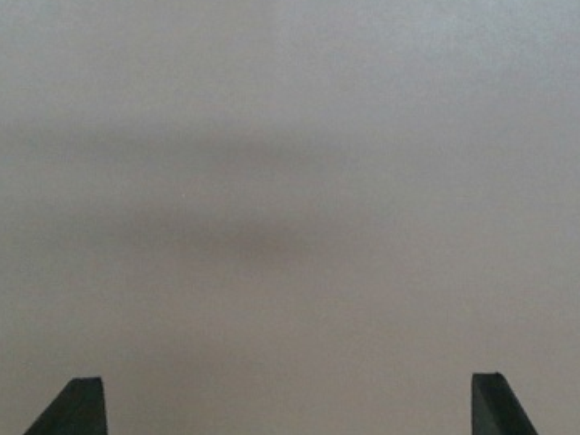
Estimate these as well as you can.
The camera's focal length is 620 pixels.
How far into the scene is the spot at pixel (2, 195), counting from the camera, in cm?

67.3

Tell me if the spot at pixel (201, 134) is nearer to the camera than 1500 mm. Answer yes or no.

Yes.

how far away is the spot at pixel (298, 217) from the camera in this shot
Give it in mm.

636

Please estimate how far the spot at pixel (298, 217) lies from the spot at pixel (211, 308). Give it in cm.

13.7

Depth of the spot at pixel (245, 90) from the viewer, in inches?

24.1

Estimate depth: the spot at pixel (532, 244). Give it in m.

0.611

